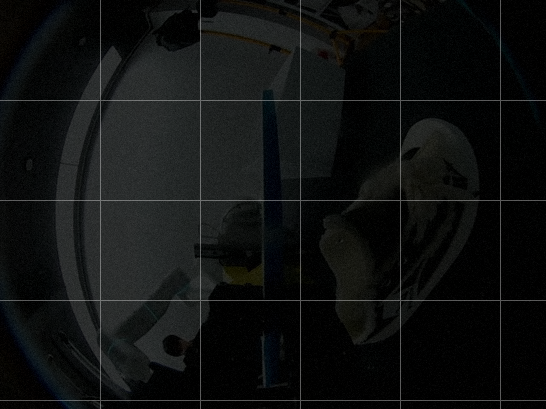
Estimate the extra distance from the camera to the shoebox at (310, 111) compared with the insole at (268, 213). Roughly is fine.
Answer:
0.24 m
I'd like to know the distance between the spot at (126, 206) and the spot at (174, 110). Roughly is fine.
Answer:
0.98 m
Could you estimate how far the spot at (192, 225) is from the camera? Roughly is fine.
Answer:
1.44 m
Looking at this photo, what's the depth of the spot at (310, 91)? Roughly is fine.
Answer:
0.32 m
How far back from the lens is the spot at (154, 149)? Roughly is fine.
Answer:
1.27 m
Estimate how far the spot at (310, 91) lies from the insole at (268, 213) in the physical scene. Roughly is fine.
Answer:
0.34 m
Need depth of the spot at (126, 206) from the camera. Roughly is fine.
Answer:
1.25 m
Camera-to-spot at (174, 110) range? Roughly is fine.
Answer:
1.28 m
